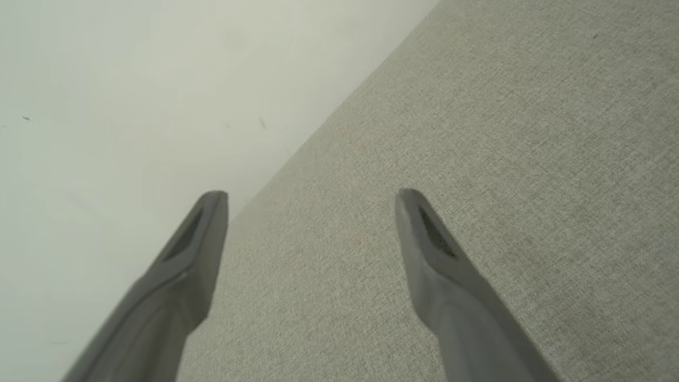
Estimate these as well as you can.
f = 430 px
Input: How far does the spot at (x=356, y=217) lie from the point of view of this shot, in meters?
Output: 0.275
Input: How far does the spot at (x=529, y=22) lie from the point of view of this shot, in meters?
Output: 0.260
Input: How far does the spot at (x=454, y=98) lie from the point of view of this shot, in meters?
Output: 0.272
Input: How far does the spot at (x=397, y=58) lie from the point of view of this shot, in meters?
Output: 0.368
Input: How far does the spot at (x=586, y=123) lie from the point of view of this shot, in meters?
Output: 0.194
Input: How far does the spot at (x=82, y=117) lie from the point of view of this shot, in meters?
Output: 0.518
